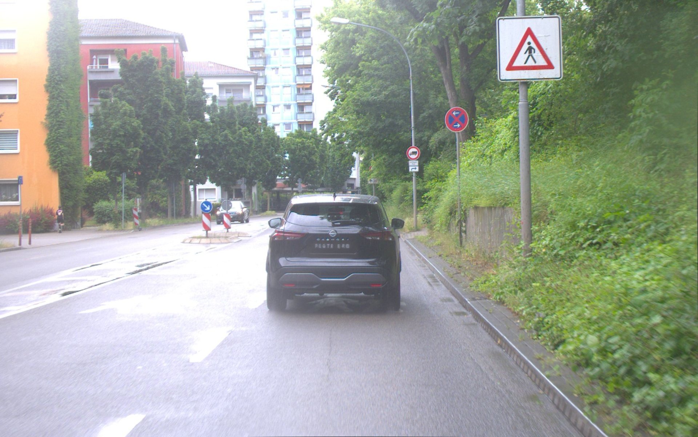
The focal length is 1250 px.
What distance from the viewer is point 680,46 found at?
690 inches

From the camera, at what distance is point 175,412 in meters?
9.04

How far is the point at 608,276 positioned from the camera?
11.1 metres

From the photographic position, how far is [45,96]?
69395mm

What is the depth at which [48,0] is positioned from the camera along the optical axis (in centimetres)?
6936

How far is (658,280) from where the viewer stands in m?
8.93

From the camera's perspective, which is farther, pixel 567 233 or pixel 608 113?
pixel 608 113

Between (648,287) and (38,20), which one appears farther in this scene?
(38,20)

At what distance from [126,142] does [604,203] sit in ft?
190

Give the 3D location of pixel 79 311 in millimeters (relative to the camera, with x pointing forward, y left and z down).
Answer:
(17386, 3735, 1346)

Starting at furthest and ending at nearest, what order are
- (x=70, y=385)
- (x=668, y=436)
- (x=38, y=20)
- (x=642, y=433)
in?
1. (x=38, y=20)
2. (x=70, y=385)
3. (x=642, y=433)
4. (x=668, y=436)

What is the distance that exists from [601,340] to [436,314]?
7646 millimetres

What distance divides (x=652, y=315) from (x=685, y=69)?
40.1 ft

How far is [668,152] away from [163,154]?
64793 millimetres

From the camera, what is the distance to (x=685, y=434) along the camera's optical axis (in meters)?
5.90

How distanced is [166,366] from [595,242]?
5359 mm

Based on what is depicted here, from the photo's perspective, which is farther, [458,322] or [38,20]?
[38,20]

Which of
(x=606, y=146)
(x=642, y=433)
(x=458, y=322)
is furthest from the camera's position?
(x=606, y=146)

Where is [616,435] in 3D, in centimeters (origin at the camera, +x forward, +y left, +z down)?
(777, -168, 137)

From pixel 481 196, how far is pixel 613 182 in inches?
481

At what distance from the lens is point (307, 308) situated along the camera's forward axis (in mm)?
15827

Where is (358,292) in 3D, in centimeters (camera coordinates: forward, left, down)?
(1588, -15, 99)

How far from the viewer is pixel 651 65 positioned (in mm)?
19235
